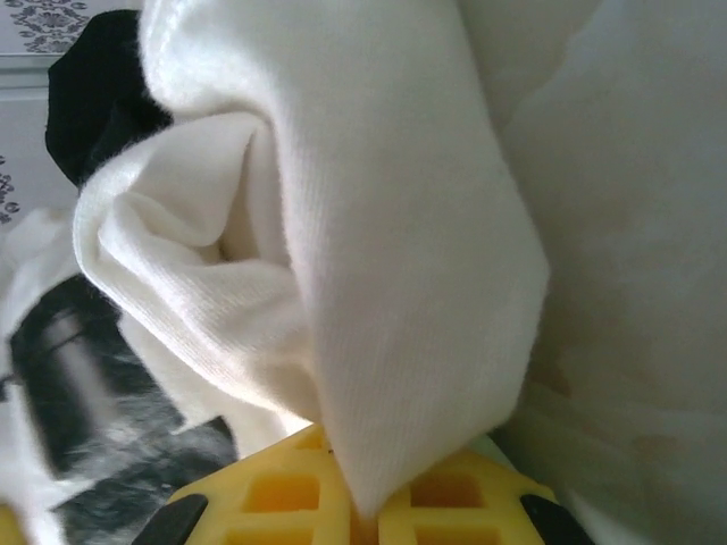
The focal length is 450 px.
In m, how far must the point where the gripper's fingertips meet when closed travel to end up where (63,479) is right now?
0.085

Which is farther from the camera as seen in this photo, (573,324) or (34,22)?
(34,22)

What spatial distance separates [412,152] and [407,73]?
0.013 metres

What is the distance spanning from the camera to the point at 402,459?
6.7 centimetres

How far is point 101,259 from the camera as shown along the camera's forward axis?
88 millimetres

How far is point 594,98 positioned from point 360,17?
38 millimetres

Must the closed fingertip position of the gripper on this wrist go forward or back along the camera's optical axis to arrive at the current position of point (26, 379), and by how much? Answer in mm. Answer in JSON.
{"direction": "forward", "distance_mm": 23}

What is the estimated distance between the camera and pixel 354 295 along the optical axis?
0.069 metres

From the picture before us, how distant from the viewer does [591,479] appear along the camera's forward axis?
8.1 centimetres

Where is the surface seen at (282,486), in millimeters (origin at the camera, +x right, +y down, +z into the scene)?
(-13, 33, 71)

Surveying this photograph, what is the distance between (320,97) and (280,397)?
5.2 centimetres

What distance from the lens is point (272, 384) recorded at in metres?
0.079

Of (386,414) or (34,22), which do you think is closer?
(386,414)

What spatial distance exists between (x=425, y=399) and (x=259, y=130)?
2.26 inches

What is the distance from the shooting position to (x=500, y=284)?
0.071m

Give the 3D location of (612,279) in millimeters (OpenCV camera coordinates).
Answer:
(38, 0, 68)

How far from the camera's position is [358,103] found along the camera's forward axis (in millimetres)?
70

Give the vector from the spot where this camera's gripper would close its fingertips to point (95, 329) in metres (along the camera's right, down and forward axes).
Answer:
(-0.069, -0.022, 0.020)

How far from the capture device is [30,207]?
1.831ft

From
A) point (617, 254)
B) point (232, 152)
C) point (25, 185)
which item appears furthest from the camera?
point (25, 185)

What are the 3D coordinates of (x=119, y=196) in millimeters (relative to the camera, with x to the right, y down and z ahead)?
(-46, -15, 84)

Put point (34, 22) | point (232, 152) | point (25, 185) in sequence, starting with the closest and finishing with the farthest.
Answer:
1. point (232, 152)
2. point (34, 22)
3. point (25, 185)

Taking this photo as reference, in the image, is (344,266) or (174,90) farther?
(174,90)

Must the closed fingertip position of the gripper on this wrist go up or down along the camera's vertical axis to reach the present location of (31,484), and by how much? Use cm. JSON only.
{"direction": "down", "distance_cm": 2.2}

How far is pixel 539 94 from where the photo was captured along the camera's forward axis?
0.071m

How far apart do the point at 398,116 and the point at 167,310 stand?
0.177ft

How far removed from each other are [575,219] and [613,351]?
2.2 centimetres
